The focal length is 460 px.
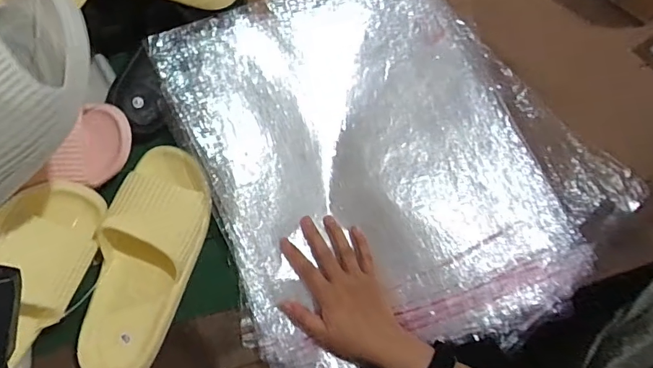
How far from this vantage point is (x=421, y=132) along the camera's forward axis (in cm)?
56.0

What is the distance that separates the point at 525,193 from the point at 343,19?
0.961ft

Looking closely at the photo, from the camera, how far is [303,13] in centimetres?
55.8

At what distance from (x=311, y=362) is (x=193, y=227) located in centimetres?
19.5

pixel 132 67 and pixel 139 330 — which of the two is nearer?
pixel 139 330

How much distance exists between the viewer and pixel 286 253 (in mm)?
512

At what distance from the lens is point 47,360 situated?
0.460 m

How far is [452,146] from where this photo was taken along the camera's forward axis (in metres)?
0.552

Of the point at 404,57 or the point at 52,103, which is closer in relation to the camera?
the point at 52,103

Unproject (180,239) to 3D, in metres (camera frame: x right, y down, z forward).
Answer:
(-0.160, 0.061, 0.487)

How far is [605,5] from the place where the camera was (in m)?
0.722

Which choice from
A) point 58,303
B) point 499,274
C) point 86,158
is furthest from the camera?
point 499,274

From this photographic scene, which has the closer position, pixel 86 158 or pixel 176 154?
pixel 86 158

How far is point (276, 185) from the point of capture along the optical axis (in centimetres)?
52.3

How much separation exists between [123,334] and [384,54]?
0.443 m

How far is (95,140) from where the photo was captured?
0.482 m

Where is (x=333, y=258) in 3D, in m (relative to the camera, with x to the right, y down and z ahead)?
(0.007, 0.083, 0.522)

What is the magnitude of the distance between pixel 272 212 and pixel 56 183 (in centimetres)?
23.5

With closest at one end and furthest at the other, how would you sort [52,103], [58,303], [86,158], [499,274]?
[52,103]
[58,303]
[86,158]
[499,274]

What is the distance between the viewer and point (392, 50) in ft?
1.902

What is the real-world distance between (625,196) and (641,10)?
26.7cm

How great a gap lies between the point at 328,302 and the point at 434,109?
0.839ft

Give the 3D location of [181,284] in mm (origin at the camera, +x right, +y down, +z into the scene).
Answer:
(-160, 110, 490)
